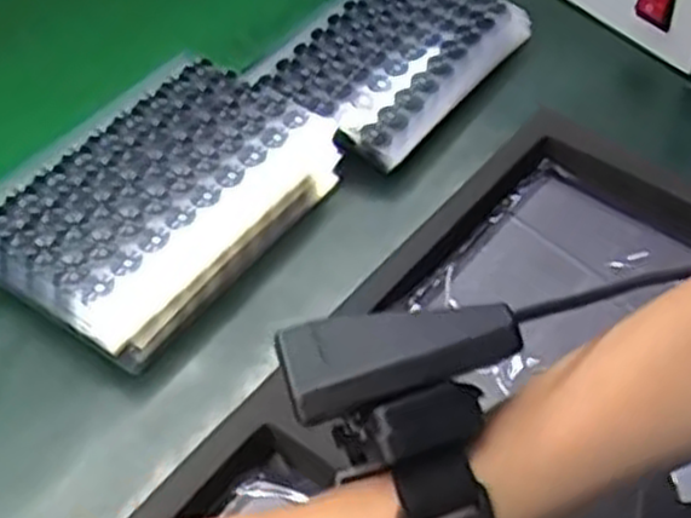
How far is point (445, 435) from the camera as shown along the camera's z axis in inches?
10.57

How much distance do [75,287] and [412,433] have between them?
20.6 centimetres

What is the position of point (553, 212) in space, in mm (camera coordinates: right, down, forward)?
(102, -23, 453)

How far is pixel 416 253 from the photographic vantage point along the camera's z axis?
44.8 cm

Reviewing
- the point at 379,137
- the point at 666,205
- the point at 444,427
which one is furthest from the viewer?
the point at 379,137

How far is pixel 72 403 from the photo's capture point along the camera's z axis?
42.5 centimetres

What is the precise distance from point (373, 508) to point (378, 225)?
244mm

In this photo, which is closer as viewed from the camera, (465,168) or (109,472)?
(109,472)

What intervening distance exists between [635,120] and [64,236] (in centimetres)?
31.7

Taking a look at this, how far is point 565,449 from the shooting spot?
0.281m

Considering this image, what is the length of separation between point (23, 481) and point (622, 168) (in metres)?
0.300

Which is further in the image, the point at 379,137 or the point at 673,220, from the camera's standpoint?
the point at 379,137

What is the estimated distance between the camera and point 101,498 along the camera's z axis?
0.391m

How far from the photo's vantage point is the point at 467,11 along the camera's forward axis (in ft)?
1.813

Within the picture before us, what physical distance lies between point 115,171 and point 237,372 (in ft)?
0.369

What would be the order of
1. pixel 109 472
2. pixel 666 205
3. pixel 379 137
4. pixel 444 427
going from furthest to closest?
pixel 379 137
pixel 666 205
pixel 109 472
pixel 444 427

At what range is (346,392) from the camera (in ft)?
0.880

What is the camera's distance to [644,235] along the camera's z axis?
1.452 feet

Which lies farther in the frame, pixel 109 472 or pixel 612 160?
pixel 612 160

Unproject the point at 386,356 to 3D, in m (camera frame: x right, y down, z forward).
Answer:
(0.012, 0.028, 0.275)

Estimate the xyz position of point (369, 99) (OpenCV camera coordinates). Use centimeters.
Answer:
(1.3, -8.6, 50.9)

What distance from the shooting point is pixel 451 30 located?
1.779 ft

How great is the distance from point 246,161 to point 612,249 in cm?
18.1
